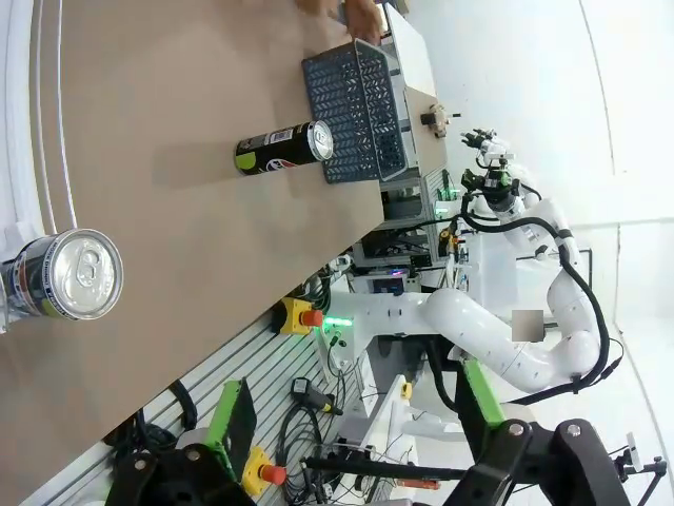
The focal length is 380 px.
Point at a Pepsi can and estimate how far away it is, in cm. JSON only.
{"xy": [283, 148], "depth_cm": 49.8}
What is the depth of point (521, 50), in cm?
348.0
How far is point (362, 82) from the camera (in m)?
0.68
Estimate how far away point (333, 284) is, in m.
1.08
